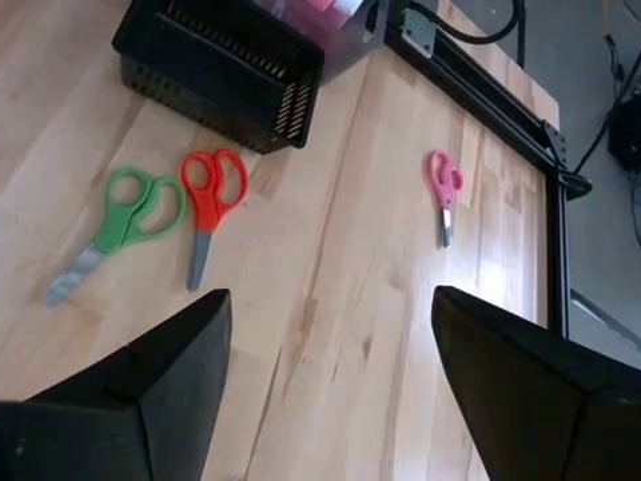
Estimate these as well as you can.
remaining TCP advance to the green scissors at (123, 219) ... 193 mm
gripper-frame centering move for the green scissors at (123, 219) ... left: 136 mm / down: 40 mm
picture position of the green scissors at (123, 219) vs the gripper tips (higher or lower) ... higher
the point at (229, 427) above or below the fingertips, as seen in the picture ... below
